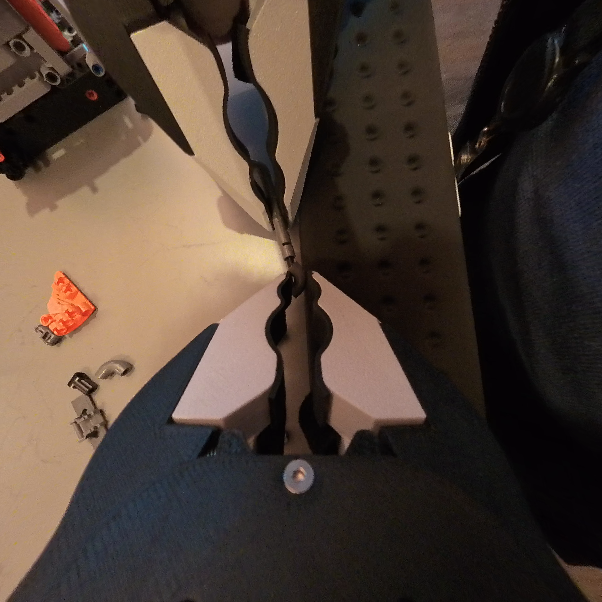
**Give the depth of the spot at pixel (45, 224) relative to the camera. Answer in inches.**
Approximately 7.2 in.

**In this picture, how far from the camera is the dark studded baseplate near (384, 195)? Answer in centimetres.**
About 15.4 cm from the camera.

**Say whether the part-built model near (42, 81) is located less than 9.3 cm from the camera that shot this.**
no

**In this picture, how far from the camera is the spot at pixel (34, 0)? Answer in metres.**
It's 0.147 m away.

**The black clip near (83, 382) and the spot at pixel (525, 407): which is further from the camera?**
The black clip near (83, 382) is deeper.

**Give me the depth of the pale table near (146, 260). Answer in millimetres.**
Close to 177 mm.

